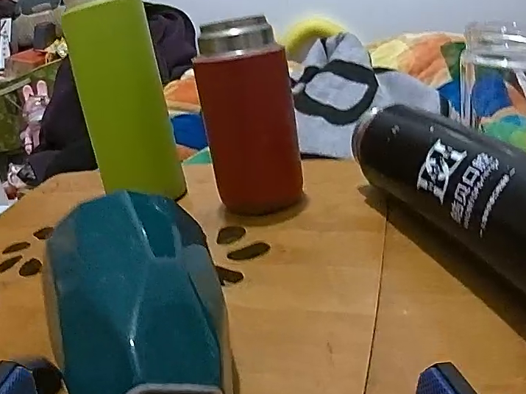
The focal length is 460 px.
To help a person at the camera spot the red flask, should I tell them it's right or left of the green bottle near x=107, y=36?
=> right
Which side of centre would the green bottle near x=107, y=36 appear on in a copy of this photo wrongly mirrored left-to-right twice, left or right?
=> left
